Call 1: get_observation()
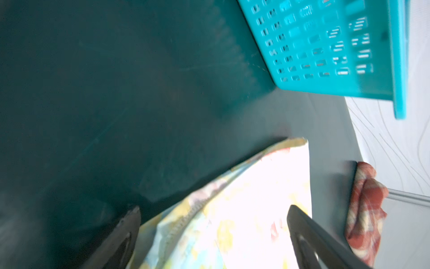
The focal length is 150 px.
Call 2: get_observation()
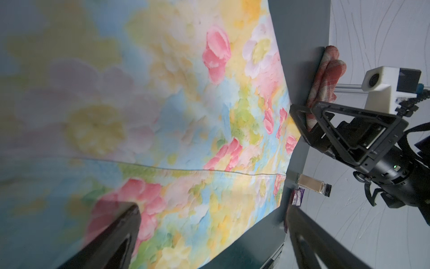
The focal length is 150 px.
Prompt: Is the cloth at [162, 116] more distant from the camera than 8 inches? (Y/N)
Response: N

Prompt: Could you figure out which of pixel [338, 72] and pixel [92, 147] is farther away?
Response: Of pixel [338, 72] and pixel [92, 147], the more distant from the viewpoint is pixel [338, 72].

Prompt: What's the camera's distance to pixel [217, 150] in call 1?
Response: Pixel [217, 150] in call 1 is at a depth of 5.3 inches.

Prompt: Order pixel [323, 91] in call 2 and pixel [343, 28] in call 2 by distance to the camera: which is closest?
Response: When pixel [323, 91] in call 2 and pixel [343, 28] in call 2 are compared by distance to the camera, the closer is pixel [323, 91] in call 2.

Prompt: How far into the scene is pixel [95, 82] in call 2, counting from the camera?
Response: The range from the camera to pixel [95, 82] in call 2 is 2.7 inches.

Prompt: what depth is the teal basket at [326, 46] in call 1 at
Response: Seen from the camera, the teal basket at [326, 46] in call 1 lies at a depth of 4.8 inches.

